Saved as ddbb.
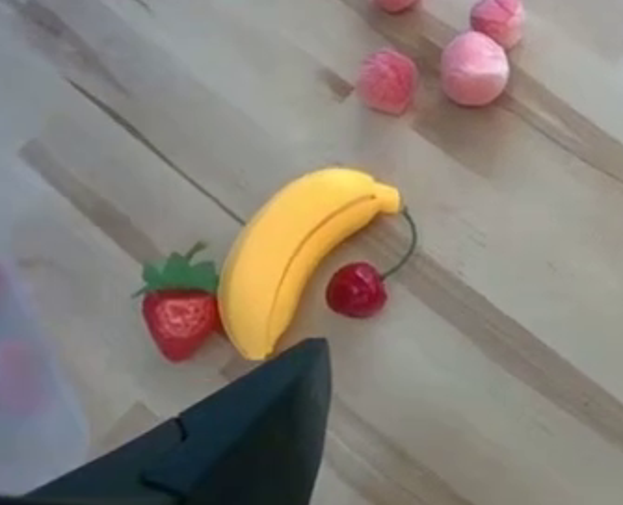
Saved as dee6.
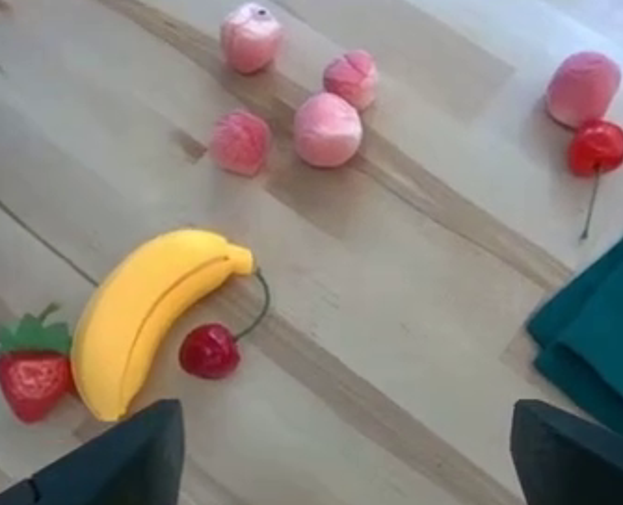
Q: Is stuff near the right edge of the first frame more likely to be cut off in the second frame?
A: no
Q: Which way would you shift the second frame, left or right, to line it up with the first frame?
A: right
